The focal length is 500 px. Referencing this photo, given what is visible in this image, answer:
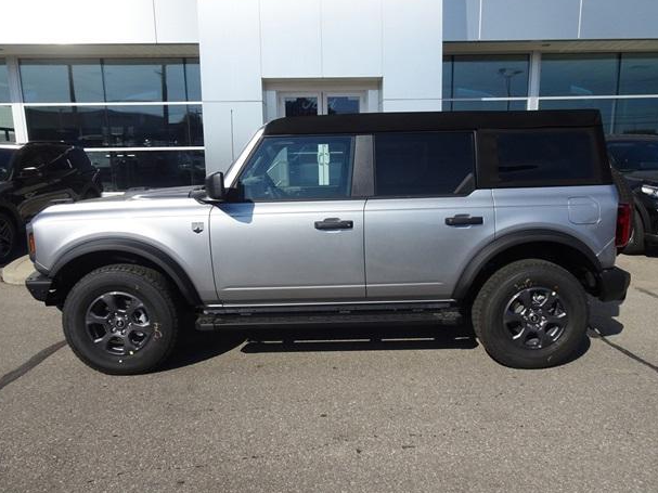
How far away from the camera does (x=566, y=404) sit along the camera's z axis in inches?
130

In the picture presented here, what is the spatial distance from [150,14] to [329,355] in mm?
9710

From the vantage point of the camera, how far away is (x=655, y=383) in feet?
11.8

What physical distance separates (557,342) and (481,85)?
34.1ft

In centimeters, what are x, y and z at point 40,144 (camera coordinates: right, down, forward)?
(-500, -177, 876)

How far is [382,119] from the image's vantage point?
12.6 ft

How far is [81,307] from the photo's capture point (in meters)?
3.73

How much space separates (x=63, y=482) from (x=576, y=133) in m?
4.07

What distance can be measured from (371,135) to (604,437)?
8.25 feet

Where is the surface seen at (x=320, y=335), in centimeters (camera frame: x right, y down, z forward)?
(-8, 80, 452)

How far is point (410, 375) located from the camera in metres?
3.75

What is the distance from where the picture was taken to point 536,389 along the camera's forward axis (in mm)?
3512

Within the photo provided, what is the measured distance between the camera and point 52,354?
434 cm

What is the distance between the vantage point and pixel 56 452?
2.90m

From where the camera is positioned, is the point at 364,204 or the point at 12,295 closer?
the point at 364,204

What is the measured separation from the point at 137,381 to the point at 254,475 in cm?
152

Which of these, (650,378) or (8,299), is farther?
(8,299)

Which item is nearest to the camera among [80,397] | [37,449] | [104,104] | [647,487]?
[647,487]

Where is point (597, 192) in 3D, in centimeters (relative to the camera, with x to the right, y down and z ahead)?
(202, -41, 376)

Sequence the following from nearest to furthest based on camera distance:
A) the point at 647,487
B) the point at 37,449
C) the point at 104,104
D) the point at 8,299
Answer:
the point at 647,487, the point at 37,449, the point at 8,299, the point at 104,104

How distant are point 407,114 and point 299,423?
7.79ft

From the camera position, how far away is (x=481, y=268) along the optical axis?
372 centimetres
